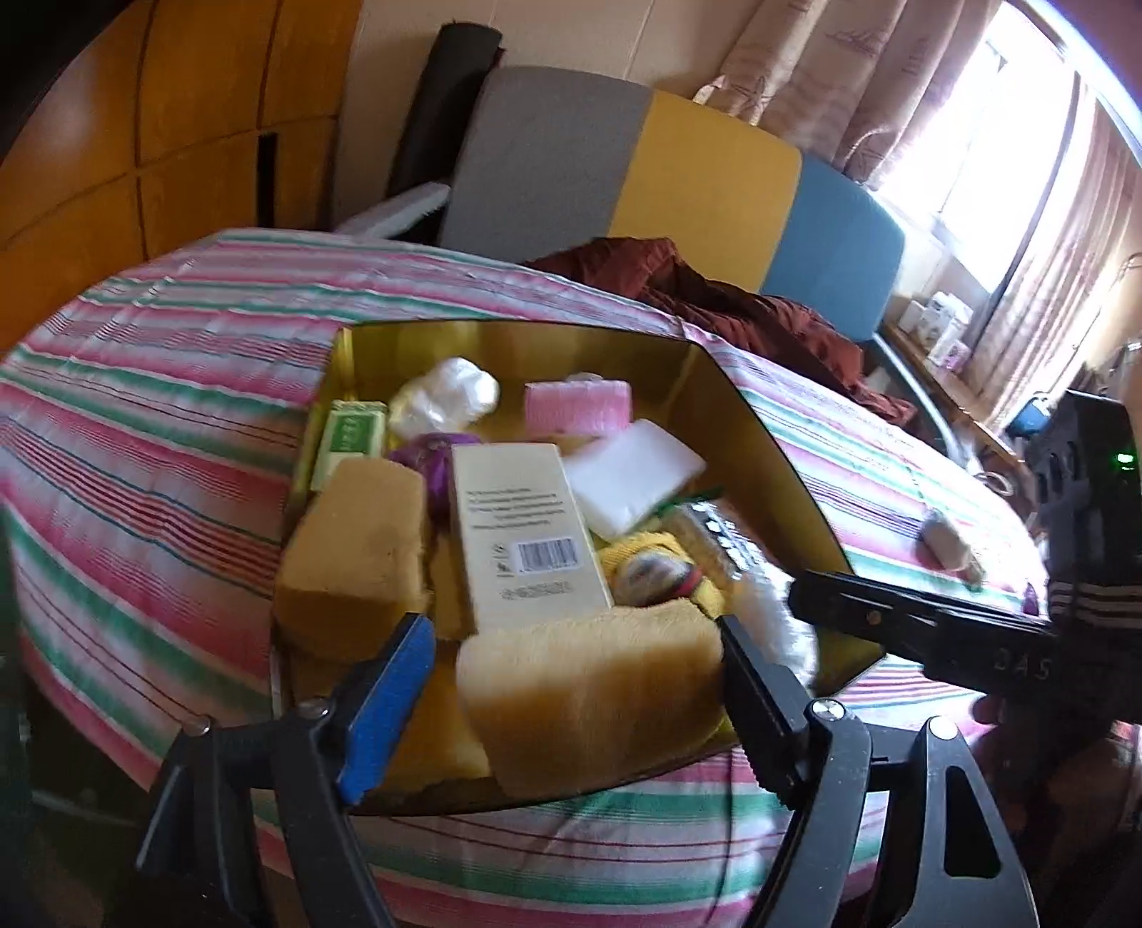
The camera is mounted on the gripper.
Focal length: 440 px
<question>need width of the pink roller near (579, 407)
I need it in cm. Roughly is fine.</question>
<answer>roughly 4 centimetres</answer>
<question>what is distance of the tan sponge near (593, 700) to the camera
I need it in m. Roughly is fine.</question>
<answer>0.10 metres.</answer>
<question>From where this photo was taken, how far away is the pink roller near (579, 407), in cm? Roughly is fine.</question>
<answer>It's about 27 centimetres away.</answer>
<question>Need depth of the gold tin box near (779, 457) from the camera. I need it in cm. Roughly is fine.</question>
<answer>Its depth is about 26 centimetres.</answer>
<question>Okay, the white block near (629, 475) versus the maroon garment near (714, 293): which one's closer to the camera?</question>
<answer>The white block, by the look of it.</answer>
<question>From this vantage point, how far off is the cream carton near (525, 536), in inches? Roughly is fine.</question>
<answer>About 7 inches.</answer>
